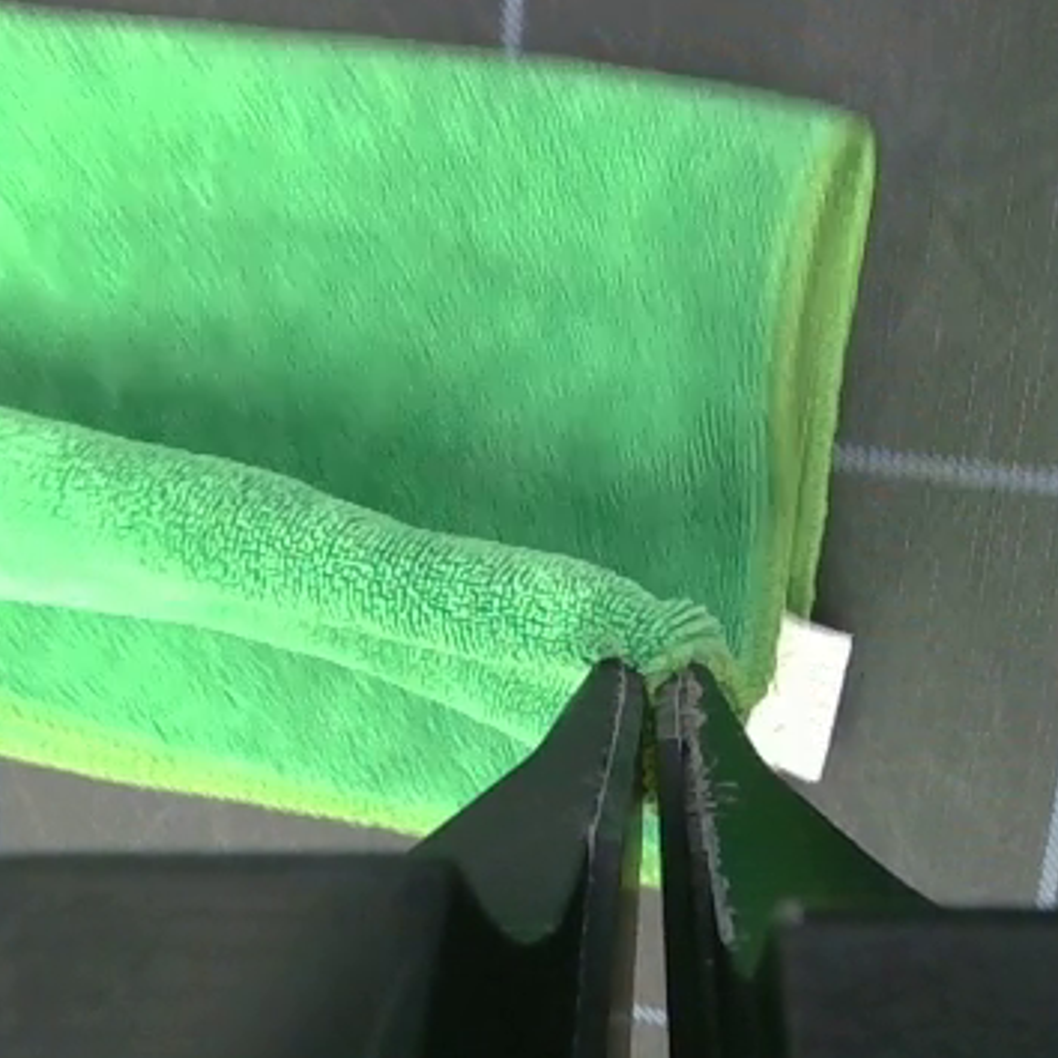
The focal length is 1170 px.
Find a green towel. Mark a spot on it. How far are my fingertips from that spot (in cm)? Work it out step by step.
Where the fingertips would meet: at (649, 693), depth ≈ 14.9 cm
Green towel: at (219, 410), depth ≈ 20.4 cm
Forward = object depth − fingertip depth = 20.4 − 14.9 = 5.5 cm
Right of the fingertips ≈ -7.6 cm
Down from the fingertips ≈ -4.3 cm
Straight-line distance = √(forward² + right² + down²) = √(5.5² + (-7.6)² + (-4.3)²) = 10.3 cm
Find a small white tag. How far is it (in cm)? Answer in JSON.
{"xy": [790, 724], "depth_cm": 19.5}
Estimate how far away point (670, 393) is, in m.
0.18
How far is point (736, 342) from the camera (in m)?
0.18
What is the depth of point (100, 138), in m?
0.20
